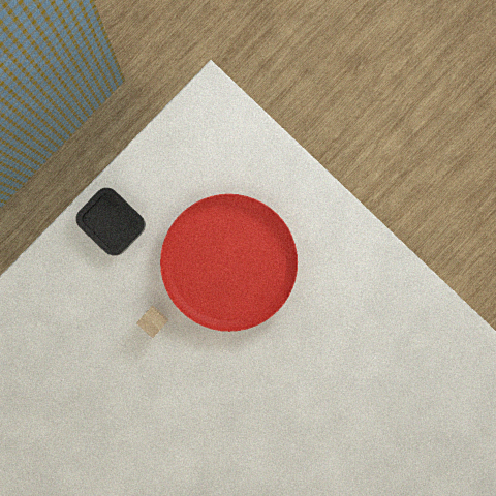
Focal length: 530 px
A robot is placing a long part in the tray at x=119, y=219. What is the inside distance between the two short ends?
2.5 inches.
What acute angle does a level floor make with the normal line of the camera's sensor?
84 deg.
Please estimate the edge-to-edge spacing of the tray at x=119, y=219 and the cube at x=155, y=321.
3.1 inches.
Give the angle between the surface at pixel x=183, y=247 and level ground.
0 deg.
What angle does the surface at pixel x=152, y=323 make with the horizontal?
0 deg.
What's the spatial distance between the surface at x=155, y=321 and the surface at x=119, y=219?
5.6 inches.
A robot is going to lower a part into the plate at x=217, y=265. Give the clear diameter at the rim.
6.9 inches.
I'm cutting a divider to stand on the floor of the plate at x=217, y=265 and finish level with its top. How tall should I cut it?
0.6 inches.
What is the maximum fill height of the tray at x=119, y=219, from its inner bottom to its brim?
0.3 inches.
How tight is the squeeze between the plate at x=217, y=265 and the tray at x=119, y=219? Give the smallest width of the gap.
1.2 inches.
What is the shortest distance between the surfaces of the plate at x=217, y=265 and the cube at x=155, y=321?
0.8 inches.
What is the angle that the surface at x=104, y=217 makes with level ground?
0 deg.
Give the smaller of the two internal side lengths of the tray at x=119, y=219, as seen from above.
2.0 inches.
